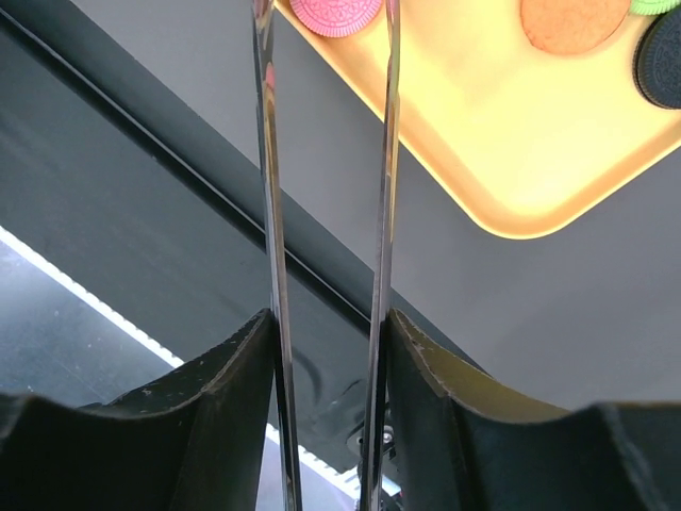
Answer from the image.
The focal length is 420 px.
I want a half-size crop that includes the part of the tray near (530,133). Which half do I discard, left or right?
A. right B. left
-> B
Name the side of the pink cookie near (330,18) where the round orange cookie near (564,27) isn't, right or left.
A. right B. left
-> B
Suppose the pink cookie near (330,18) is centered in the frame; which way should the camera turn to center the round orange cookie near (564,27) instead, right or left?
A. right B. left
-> A
